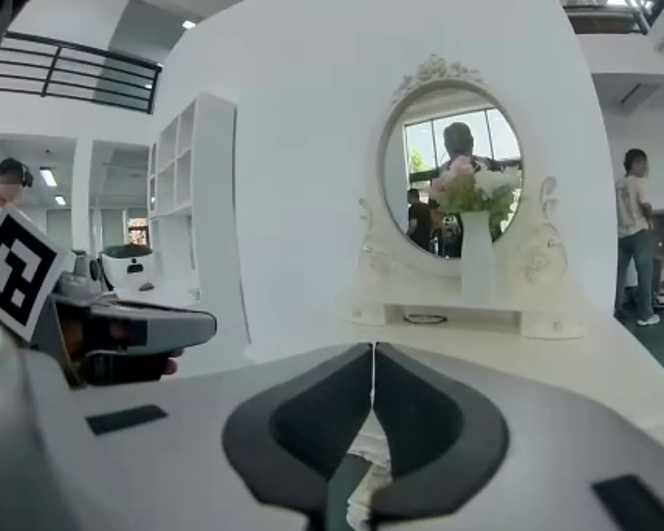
farther one between the point at column 551, row 84 and the point at column 571, row 372: the point at column 551, row 84
the point at column 226, row 129 distance from viewpoint: 1188 mm
nearer to lens (the point at column 332, row 87 / the point at column 503, row 34): the point at column 503, row 34
farther item, the point at column 387, row 220 vs the point at column 257, row 267: the point at column 257, row 267
d(the point at column 257, row 267, the point at column 551, row 84): 1406 mm
